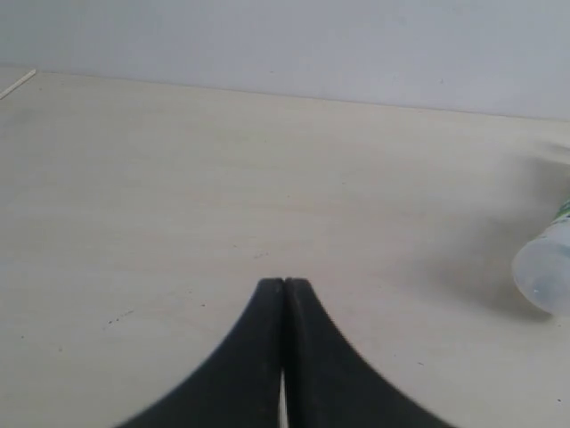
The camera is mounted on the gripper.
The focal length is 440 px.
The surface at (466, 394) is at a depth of 29.2 cm.
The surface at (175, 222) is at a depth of 40.9 cm.
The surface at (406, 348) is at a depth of 31.7 cm.
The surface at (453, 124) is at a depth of 63.1 cm.
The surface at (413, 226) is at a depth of 43.2 cm.
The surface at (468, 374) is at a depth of 30.4 cm.
